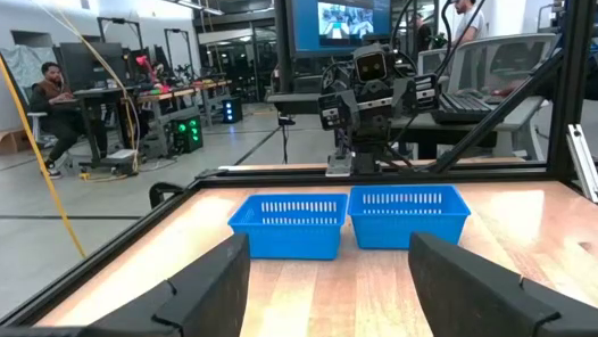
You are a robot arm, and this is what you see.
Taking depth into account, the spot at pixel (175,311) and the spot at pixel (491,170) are 77.3cm apart.
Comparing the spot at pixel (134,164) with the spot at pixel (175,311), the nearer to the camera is the spot at pixel (175,311).
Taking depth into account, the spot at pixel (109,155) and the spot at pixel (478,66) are 397.6cm apart.
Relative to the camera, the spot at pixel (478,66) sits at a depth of 153.9cm.
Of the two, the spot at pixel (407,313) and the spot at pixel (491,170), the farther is the spot at pixel (491,170).
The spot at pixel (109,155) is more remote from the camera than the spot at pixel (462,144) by 351.0cm.
